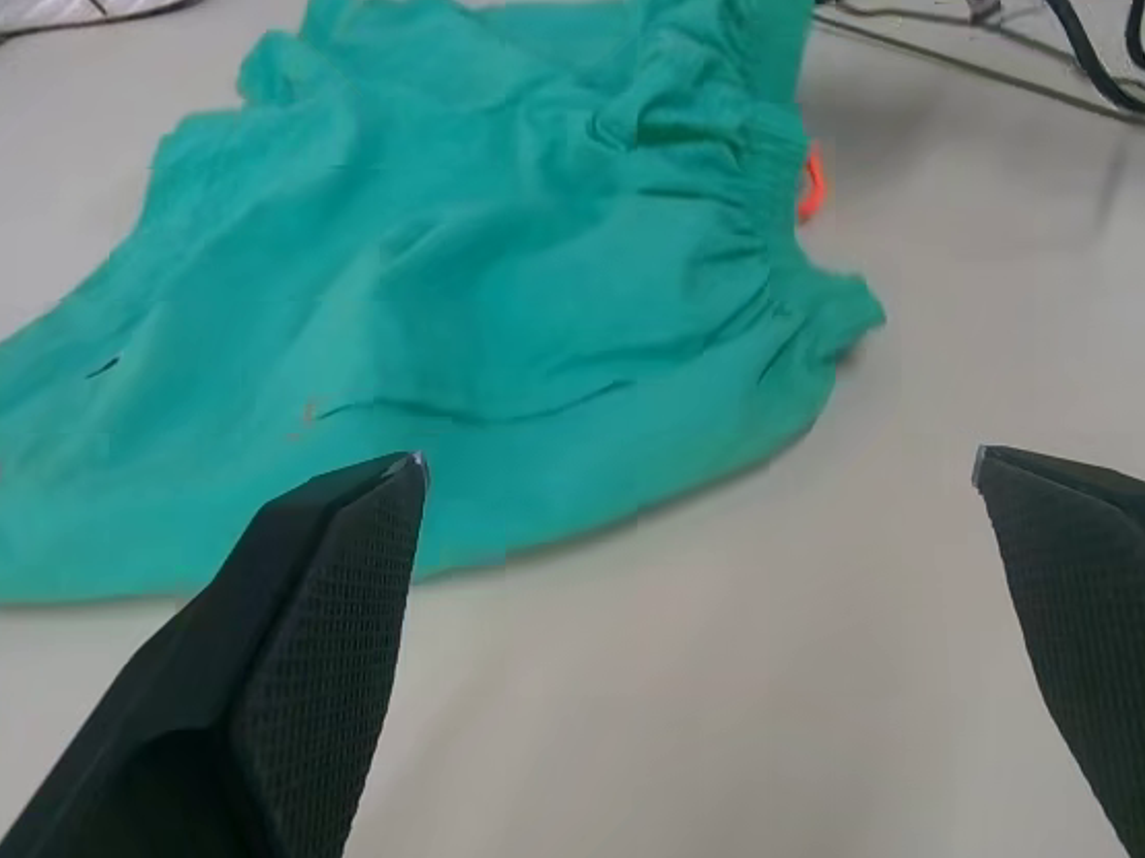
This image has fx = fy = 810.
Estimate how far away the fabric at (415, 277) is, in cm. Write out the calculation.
True size ≈ 28.3 cm
Edges: (45, 315), (794, 239)
Size in pixels = √((794 − 45)² + (315 − 239)²) = 753 px
Distance from the camera = focal length × true size / size in pixels = 810 × 28.3 / 753 = 30.4 cm
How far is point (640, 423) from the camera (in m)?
0.243
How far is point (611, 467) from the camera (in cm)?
23.3
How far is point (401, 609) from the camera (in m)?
0.093
